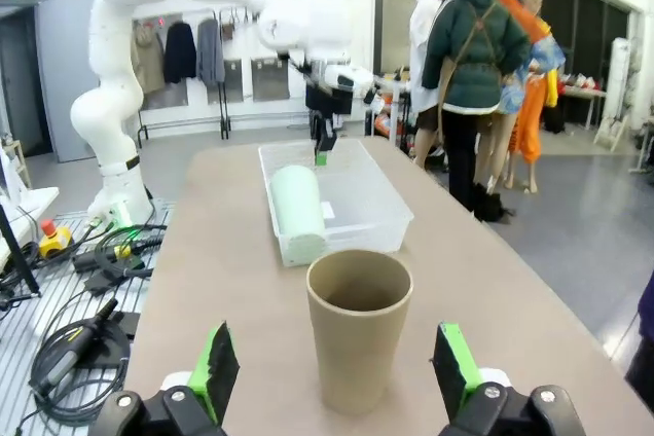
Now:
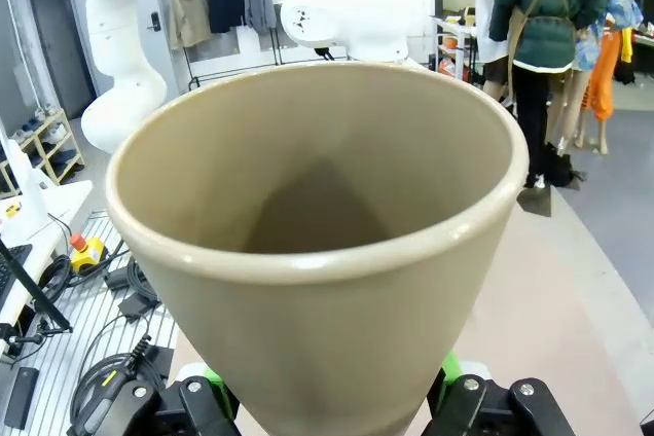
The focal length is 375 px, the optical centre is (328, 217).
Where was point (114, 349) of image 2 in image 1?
[79, 316]
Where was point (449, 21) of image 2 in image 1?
[386, 77]
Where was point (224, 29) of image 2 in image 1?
[176, 79]
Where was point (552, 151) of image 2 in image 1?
[482, 191]
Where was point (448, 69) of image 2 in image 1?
[384, 123]
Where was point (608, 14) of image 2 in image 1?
[532, 60]
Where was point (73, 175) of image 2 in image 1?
hidden
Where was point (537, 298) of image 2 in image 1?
[464, 242]
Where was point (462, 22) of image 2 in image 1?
[397, 78]
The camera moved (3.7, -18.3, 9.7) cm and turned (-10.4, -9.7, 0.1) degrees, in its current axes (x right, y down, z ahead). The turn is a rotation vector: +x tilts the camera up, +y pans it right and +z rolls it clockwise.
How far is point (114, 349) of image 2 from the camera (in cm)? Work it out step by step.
In image 1: (79, 316)
Lens distortion: too large to triangulate
Estimated depth ≈ 63.8 cm
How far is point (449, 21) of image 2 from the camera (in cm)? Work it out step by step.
In image 1: (386, 77)
Lens distortion: too large to triangulate
Estimated depth ≈ 263.4 cm
